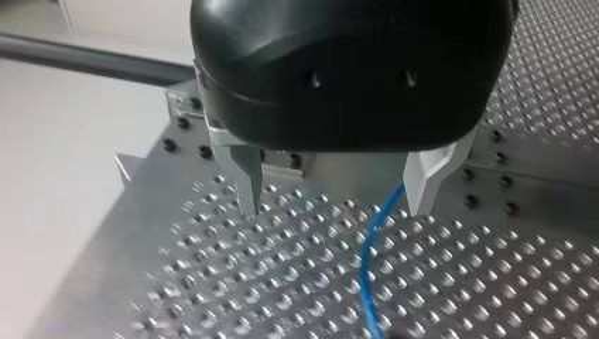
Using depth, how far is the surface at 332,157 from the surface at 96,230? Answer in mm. About 183 millimetres.
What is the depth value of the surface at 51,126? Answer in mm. About 1370 millimetres.
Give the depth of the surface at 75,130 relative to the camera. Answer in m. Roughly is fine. About 1.37 metres.
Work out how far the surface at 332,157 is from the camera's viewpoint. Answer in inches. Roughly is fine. About 14 inches.
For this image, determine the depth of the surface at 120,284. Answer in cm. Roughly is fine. About 26 centimetres.
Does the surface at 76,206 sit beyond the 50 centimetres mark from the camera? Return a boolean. True
